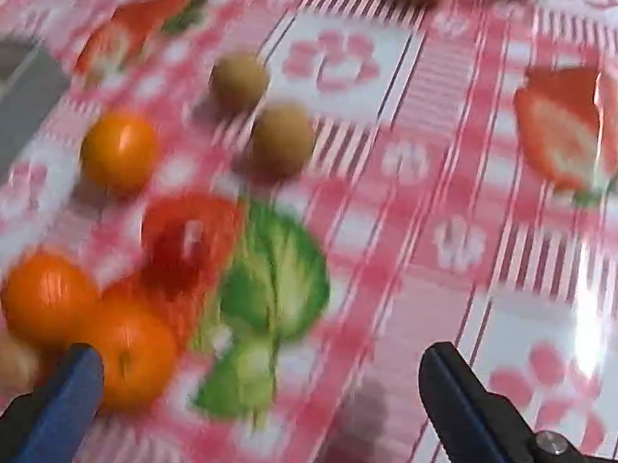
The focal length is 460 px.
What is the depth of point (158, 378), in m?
0.14
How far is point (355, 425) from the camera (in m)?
0.13
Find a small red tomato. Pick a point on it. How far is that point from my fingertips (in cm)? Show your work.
Where the fingertips would meet: pixel (262, 354), depth ≈ 12.9 cm
Small red tomato: pixel (178, 254), depth ≈ 15.8 cm
Forward = object depth − fingertip depth = 15.8 − 12.9 = 2.9 cm
Right of the fingertips ≈ -2.9 cm
Down from the fingertips ≈ -2.7 cm
Distance = √(forward² + right² + down²) = √(2.9² + (-2.9)² + (-2.7)²) = 4.9 cm
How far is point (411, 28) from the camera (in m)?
0.21
